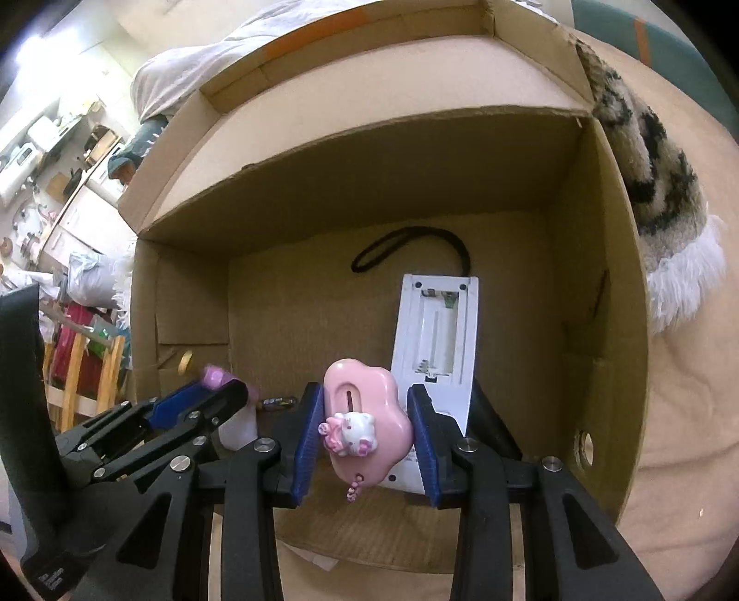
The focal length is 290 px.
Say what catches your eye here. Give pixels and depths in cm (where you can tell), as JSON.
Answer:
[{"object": "pink cloud-shaped case", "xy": [360, 402], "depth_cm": 11.0}, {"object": "fuzzy spotted blanket", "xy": [647, 153]}, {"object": "open cardboard box", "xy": [596, 278], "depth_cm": 9.8}]

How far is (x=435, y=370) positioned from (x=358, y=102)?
138 millimetres

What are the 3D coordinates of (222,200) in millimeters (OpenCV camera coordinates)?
(-82, -67, 135)

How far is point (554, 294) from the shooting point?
0.155m

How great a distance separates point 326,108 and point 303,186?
0.044 m

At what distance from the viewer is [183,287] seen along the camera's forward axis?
19.7 centimetres

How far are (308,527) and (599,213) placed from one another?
20.2 centimetres

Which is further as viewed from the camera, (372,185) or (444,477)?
(372,185)

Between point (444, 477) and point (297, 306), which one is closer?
point (444, 477)

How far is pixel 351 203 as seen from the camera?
16.0 centimetres

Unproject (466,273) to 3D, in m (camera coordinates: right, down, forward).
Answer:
(0.063, -0.030, 0.173)

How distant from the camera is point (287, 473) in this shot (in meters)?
0.068

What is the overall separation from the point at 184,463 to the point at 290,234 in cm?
17.6

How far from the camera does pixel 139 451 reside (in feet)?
0.274

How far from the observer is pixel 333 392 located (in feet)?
0.376

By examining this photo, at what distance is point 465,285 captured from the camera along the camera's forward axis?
14.9cm

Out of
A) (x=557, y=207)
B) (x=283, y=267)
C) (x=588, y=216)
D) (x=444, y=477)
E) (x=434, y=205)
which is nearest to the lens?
(x=444, y=477)

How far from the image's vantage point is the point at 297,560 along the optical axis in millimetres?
168
